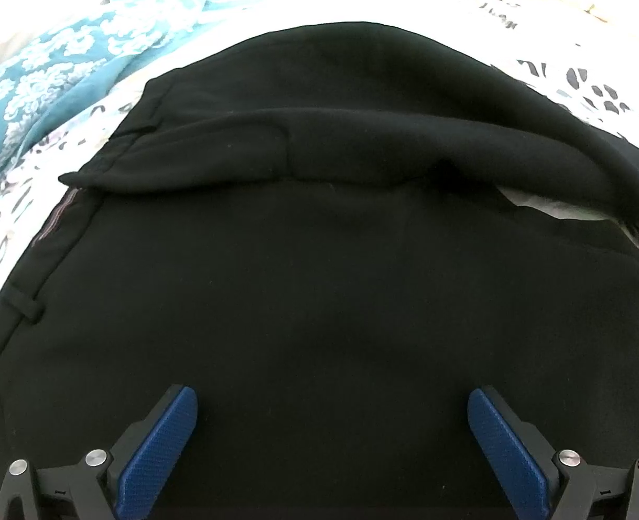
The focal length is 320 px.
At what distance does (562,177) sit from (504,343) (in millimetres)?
91

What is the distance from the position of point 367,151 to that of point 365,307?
7.0 cm

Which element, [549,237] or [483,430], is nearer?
[483,430]

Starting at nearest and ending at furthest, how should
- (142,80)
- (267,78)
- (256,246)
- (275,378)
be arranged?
(275,378)
(256,246)
(267,78)
(142,80)

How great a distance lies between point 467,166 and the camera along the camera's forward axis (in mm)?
131

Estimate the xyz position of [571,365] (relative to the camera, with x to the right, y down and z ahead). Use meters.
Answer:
(0.095, 0.037, 0.090)

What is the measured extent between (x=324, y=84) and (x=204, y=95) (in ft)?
0.328

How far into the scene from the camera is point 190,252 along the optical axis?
13.3 cm

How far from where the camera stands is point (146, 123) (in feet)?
0.722

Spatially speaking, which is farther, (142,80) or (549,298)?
(142,80)

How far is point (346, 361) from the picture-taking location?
0.101m

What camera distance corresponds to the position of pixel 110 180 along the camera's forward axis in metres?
0.168

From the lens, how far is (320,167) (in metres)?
0.141

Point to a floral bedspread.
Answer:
(613, 91)

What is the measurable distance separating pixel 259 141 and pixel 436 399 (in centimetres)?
14.2

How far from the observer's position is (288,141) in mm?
151

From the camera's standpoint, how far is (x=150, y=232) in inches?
5.71

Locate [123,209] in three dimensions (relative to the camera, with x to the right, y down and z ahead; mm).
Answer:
(-112, -32, 160)
